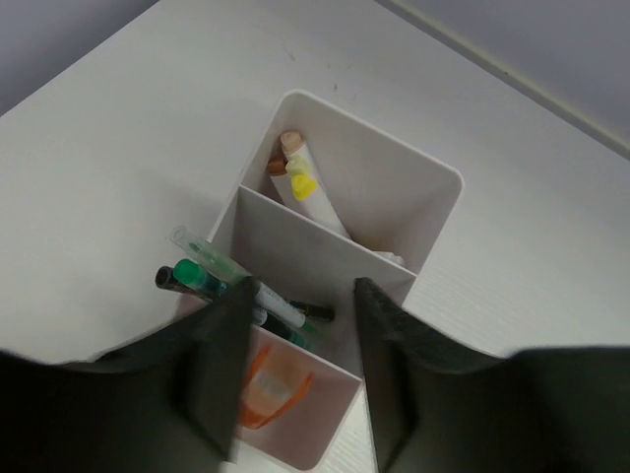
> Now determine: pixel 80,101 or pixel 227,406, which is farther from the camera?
pixel 80,101
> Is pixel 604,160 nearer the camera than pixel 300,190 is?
no
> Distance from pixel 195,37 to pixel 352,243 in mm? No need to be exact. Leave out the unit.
281
